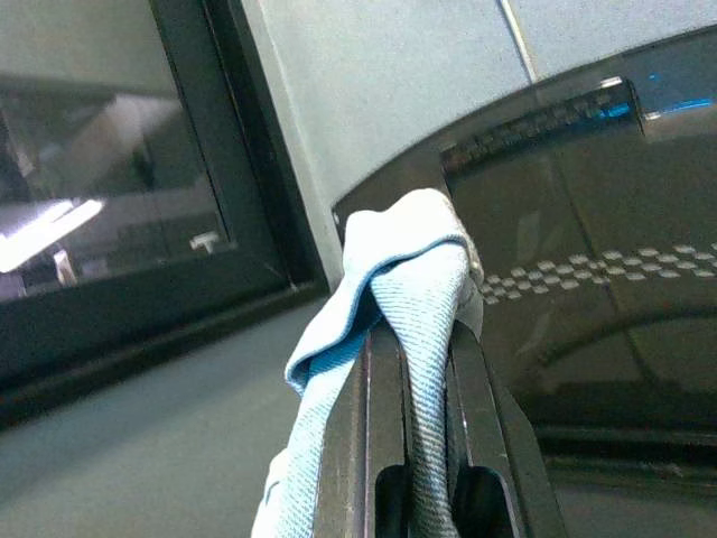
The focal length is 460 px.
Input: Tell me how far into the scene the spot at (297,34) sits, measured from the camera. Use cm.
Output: 62.0
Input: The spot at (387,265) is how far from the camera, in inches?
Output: 3.9
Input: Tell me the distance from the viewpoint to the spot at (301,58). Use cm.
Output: 62.4
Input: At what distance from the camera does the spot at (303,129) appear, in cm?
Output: 65.8
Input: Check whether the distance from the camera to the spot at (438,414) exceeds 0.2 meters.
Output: no
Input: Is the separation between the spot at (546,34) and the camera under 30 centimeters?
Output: no
